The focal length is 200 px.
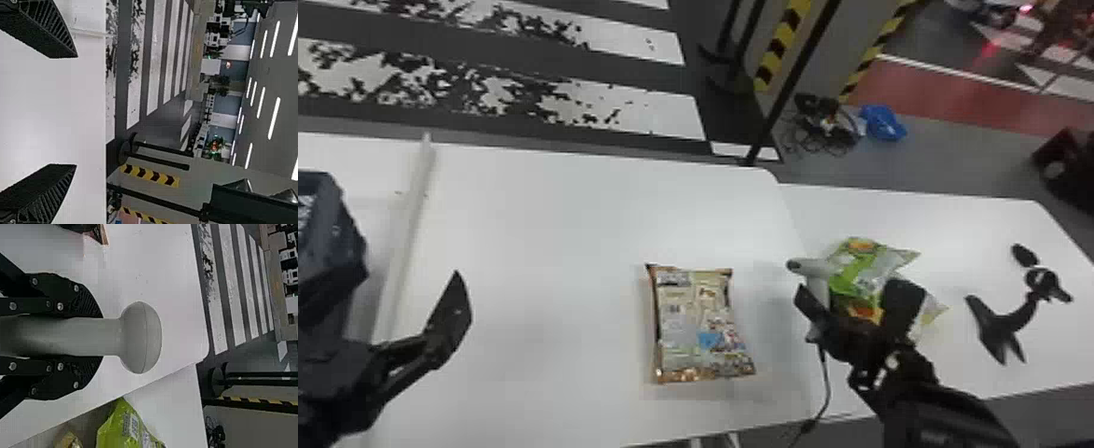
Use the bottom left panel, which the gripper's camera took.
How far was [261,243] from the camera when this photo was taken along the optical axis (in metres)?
5.18

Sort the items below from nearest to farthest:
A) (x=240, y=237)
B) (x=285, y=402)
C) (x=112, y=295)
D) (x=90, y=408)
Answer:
(x=90, y=408), (x=112, y=295), (x=285, y=402), (x=240, y=237)

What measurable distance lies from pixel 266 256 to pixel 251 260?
1.95 meters

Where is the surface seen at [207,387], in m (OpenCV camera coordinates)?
(0.614, 0.545, 2.091)

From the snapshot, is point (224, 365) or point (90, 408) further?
point (224, 365)

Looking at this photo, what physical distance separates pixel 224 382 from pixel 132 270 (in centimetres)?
206.9

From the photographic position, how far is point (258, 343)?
3904 mm

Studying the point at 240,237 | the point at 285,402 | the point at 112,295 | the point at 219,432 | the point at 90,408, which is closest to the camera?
the point at 90,408

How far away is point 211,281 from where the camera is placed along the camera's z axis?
246.9cm

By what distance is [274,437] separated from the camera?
6.068 ft

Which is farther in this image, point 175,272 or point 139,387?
point 175,272

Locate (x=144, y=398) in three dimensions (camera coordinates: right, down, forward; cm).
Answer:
(-0.8, 12.4, 40.0)

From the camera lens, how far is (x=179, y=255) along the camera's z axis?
0.47 m

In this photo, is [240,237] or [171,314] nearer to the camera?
[171,314]

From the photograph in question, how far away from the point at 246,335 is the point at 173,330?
130.86 inches

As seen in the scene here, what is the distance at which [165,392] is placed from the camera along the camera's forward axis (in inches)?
17.76

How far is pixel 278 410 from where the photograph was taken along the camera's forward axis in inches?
44.61

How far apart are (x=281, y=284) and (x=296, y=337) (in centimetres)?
210.3

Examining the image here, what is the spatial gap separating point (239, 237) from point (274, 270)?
3.10 meters

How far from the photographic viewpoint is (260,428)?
6.362 ft

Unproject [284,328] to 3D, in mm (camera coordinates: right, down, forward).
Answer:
(3918, -229, 5542)

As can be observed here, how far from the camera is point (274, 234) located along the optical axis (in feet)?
17.42

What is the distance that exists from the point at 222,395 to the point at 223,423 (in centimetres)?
30.1
